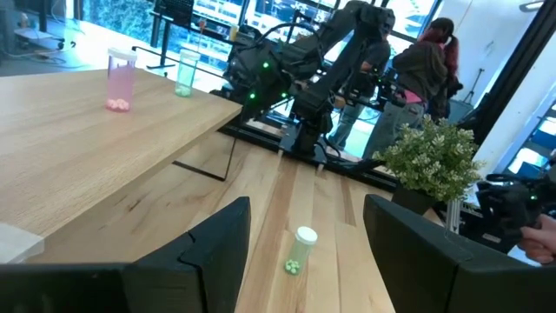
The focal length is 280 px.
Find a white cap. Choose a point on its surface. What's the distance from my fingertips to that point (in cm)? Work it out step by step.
Where the fingertips would meet: pixel (307, 208), depth ≈ 11.0 cm
White cap: pixel (306, 235), depth ≈ 35.4 cm
Ahead = object depth − fingertip depth = 35.4 − 11.0 = 24.4 cm
Right of the fingertips ≈ 2.2 cm
Down from the fingertips ≈ 7.6 cm
Distance = √(ahead² + right² + down²) = √(24.4² + 2.2² + 7.6²) = 25.7 cm
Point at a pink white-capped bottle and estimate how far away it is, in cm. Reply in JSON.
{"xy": [122, 57], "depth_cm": 27.6}
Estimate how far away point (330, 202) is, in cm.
58.4
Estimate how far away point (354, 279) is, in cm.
40.2
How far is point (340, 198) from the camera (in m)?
0.614
